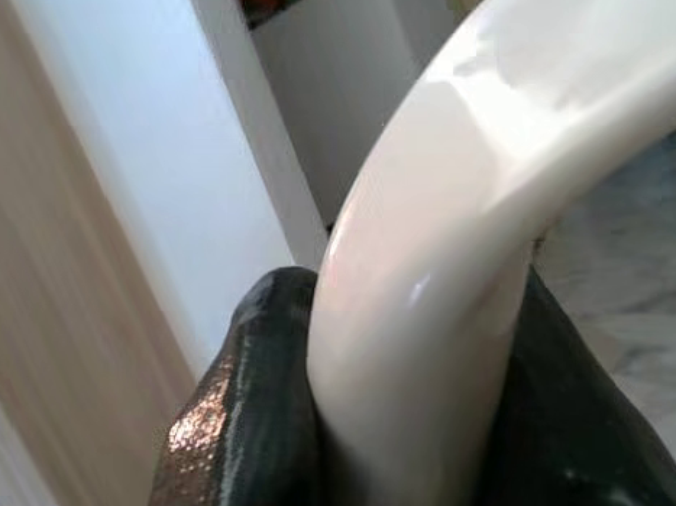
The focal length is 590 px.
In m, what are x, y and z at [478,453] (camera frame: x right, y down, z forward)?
(0.016, 0.022, 0.066)

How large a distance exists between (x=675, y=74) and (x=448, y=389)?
4.3 centimetres

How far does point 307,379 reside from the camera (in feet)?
0.206

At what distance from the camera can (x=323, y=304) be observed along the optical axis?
0.063 m

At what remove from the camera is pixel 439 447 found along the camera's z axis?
0.062 meters

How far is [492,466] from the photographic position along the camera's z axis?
0.214ft

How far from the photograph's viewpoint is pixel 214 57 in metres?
1.047

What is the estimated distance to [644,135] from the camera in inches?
2.82

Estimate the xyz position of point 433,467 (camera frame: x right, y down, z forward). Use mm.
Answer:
(10, 23, 64)

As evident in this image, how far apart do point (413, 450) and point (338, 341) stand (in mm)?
14

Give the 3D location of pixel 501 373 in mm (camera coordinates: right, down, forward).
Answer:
(17, 13, 64)

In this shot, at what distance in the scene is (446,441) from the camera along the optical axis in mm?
62

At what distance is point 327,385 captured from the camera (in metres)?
0.061

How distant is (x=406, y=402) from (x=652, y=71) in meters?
0.046

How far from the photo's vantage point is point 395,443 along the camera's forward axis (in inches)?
2.41

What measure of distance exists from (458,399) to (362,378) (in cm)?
1.0
